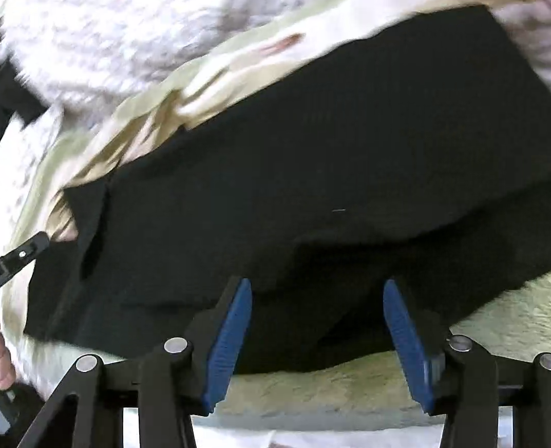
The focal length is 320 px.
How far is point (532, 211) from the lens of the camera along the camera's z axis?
0.326 ft

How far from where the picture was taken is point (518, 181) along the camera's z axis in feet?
0.330

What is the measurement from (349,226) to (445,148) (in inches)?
2.29

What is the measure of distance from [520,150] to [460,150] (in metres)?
0.029

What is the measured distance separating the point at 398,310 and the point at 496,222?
0.202ft

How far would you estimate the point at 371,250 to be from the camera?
0.140 meters

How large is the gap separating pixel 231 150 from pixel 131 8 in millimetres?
437

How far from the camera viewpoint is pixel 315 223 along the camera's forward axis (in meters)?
0.159

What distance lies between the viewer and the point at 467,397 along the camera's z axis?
0.052 m

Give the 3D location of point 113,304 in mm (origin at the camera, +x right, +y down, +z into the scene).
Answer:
(-150, 75, 257)

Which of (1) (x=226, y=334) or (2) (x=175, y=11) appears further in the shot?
(2) (x=175, y=11)

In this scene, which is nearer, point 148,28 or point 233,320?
point 233,320

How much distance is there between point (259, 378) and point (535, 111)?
0.648ft

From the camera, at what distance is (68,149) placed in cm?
56.3

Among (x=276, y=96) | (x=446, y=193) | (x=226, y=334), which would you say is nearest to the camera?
(x=226, y=334)

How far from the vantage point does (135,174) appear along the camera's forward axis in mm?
313

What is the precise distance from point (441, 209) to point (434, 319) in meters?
0.059

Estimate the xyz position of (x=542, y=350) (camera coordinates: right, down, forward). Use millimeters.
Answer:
(100, 53, 82)

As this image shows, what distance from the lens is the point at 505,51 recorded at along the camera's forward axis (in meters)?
0.114

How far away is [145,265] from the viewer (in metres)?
0.244

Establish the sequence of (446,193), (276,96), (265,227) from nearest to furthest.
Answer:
(446,193) < (265,227) < (276,96)

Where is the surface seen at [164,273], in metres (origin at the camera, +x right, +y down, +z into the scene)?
(-0.084, 0.037, 0.226)

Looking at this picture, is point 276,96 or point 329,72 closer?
point 329,72
